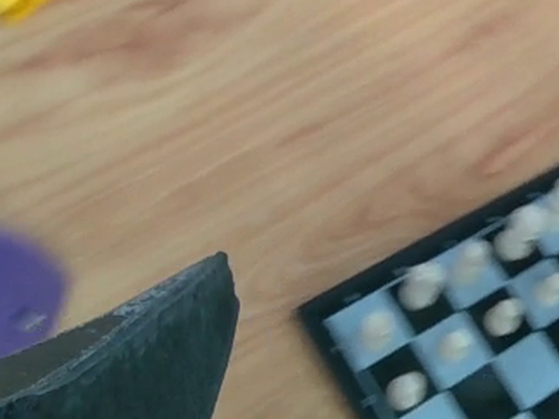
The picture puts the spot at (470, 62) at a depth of 19 in.
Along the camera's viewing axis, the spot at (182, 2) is 20 in out.
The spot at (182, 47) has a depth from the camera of 19 in.
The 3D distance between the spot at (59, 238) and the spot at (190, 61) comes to 5 in.
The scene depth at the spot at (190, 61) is 19 in.
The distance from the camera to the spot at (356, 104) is 19 in.
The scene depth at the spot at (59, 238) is 17 in.
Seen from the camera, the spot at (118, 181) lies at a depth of 18 in.
